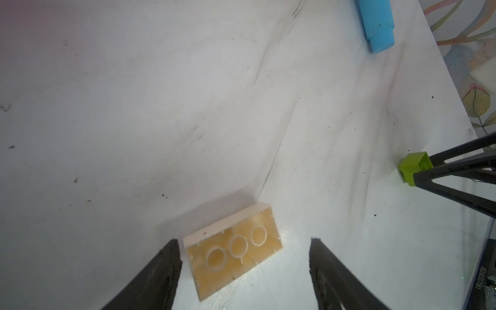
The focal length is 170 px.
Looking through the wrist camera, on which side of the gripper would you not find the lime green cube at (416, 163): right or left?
left
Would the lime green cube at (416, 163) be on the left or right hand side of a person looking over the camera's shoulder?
right
